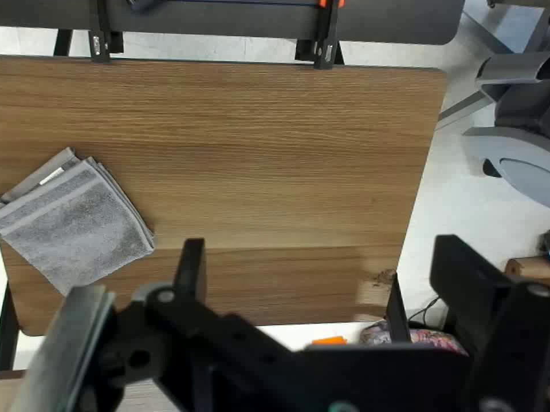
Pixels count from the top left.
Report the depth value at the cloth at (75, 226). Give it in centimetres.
The camera sees the cloth at (75, 226) at a depth of 55.8 cm.
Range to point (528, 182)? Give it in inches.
Point (528, 182) sits 37.0 in from the camera.
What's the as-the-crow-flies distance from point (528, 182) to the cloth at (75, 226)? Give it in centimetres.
From point (528, 182) to the cloth at (75, 226) it is 90.5 cm.
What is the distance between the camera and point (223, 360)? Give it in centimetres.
The distance from the camera to point (223, 360) is 8.4 cm.
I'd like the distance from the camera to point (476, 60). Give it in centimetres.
In this image, the depth of point (476, 60) is roughly 124.9 cm.
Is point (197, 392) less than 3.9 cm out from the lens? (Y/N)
N
